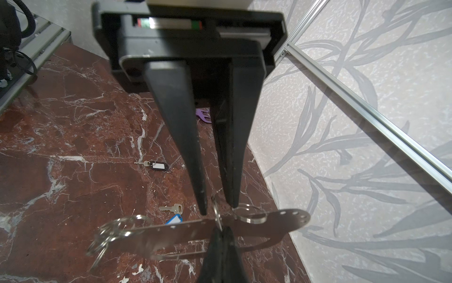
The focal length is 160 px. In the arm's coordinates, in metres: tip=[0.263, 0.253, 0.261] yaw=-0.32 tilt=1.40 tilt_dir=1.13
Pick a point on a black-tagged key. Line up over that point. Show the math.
Black-tagged key: at (156, 165)
Spot straight below the gripper: below the image
Gap right in the image: about -0.020 m
Gap up in the image: about 0.237 m
Image right, in the arm's axes = (cos(yaw), sin(yaw)) = (cos(-0.32), sin(-0.32)) = (0.949, -0.315)
Image up, in the arm's axes = (-sin(yaw), cos(yaw)) = (0.315, 0.949)
Move = gap right * image right + gap up * image up = -0.020 * (0.949, -0.315) + 0.237 * (0.315, 0.949) = (0.056, 0.231) m
Goal = tip + move = (0.263, 0.253) + (0.056, 0.231) = (0.319, 0.484) m
Length of the move = sqrt(0.056^2 + 0.231^2) = 0.238 m
Lined up already (within 0.02 m)? 0.238 >= 0.02, so no
